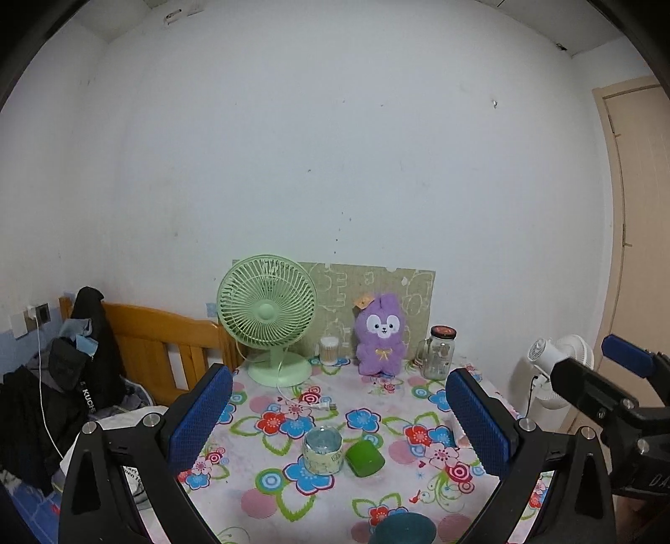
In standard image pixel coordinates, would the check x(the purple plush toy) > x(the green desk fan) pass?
yes
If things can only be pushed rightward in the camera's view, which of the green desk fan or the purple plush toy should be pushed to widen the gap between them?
the purple plush toy
